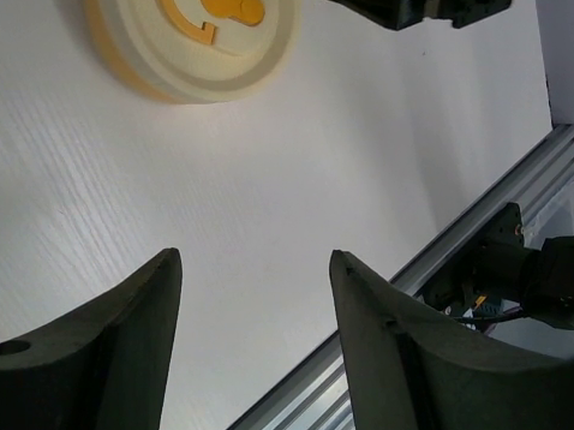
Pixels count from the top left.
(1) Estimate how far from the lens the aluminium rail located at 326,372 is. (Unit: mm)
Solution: 438 mm.
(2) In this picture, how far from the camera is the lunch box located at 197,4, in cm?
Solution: 24.3 cm.
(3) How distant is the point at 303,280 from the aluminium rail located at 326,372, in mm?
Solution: 98 mm.
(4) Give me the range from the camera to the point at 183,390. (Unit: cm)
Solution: 34.5 cm.
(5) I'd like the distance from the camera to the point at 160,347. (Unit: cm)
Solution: 11.6 cm.
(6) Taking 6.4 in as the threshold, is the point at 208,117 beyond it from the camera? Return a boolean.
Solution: True
